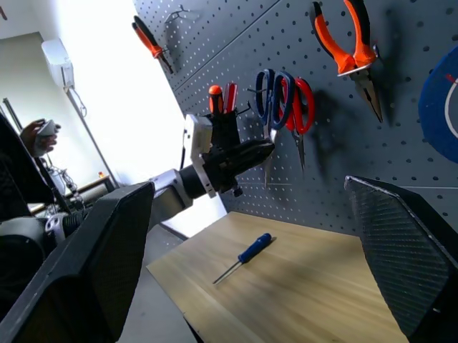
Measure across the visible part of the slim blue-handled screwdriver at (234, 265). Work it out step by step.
Physical size ≈ 14.9 cm
Opposite edges: (213, 283), (270, 235)
Apparent size = √((270 − 213)² + (283 − 235)²) = 75 px
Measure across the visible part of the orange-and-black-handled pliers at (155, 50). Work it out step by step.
Physical size ≈ 16.5 cm
Opposite edges: (134, 19), (171, 73)
Apparent size = √((171 − 134)² + (73 − 19)²) = 65 px
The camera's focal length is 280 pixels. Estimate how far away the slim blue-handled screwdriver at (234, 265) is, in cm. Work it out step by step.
Distance from the camera = focal length × physical size / apparent size = 280 × 14.9 / 75 = 55.6 cm
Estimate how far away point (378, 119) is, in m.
0.336
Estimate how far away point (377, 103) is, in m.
0.314
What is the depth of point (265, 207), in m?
0.710
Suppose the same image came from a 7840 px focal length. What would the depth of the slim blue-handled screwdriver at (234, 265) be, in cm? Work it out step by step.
Distance from the camera = focal length × physical size / apparent size = 7840 × 14.9 / 75 = 1557.5 cm
